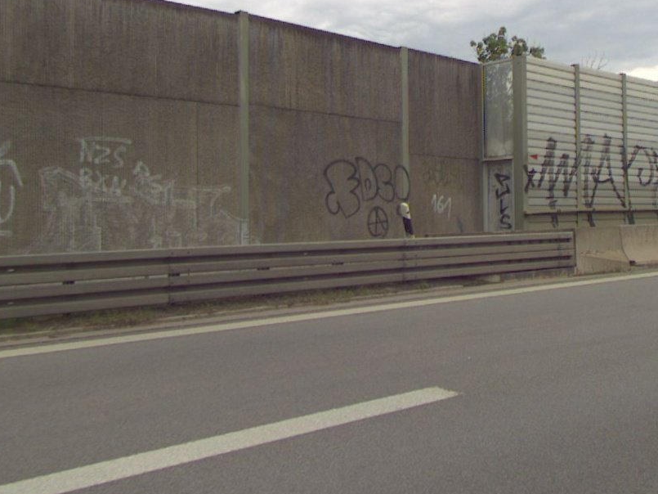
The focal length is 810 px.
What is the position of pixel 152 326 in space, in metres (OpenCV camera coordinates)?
(-2.01, 0.87, 9.41)

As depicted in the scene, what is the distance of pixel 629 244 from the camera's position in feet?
53.7

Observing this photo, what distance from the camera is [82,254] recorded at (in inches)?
435

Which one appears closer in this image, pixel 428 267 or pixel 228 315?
pixel 228 315

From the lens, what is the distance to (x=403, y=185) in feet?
50.8

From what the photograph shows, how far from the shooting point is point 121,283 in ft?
30.9

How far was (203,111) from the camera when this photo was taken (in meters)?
12.2

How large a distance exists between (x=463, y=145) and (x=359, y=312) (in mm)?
7516

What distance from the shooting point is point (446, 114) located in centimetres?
1634

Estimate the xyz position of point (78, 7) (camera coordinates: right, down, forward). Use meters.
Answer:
(-3.40, -3.14, 10.95)

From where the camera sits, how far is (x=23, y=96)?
1049 centimetres

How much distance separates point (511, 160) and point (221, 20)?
7.10 m

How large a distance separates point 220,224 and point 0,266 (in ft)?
14.1

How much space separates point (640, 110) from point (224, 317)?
43.7 ft

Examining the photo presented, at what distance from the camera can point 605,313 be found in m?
10.1

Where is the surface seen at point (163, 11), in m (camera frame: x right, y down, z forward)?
(-2.43, -3.33, 11.79)

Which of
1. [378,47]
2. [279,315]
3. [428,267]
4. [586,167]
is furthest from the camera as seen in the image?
[586,167]

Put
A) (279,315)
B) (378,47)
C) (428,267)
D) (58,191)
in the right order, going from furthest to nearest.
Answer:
(378,47) > (428,267) > (58,191) > (279,315)

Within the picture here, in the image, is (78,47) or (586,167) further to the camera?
(586,167)

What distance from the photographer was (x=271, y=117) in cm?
1314

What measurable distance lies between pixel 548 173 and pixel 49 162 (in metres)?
10.3

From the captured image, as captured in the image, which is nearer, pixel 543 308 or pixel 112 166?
pixel 543 308

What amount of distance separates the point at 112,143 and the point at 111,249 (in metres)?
1.42
